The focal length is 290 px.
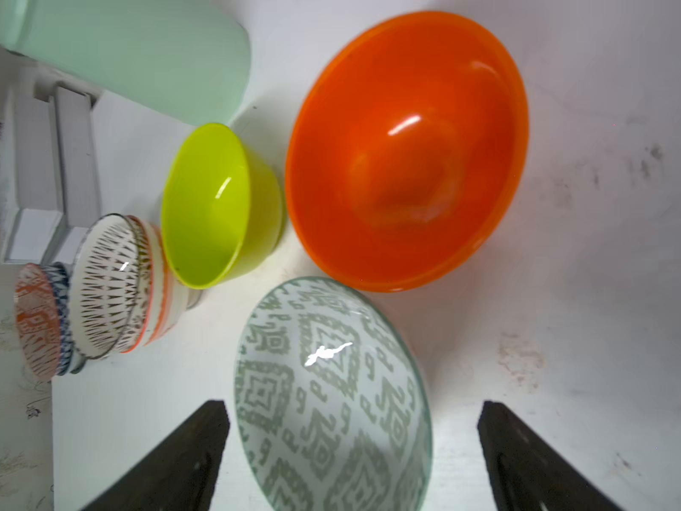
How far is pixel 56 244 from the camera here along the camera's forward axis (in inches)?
17.63

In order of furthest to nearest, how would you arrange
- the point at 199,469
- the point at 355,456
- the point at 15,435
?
the point at 15,435
the point at 355,456
the point at 199,469

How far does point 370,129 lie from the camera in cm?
16.2

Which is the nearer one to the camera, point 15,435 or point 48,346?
point 48,346

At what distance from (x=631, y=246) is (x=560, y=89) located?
0.248 ft

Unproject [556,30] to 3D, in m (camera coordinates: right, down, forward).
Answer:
(0.107, -0.104, 0.138)

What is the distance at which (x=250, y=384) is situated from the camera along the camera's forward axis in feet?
0.576

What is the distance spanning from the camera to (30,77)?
1.598ft

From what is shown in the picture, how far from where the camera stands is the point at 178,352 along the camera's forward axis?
12.27 inches

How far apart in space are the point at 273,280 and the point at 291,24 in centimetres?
20.2

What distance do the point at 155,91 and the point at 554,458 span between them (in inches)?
12.41

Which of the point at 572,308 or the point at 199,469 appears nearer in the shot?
the point at 199,469

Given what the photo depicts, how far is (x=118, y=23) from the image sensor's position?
196mm

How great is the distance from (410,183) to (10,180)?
0.585 meters

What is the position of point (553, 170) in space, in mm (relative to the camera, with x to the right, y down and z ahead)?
(103, -38, 136)

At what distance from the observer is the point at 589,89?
0.130 m

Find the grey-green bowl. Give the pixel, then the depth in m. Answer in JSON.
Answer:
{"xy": [330, 398], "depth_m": 0.191}

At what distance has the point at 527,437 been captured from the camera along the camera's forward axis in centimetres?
7.6
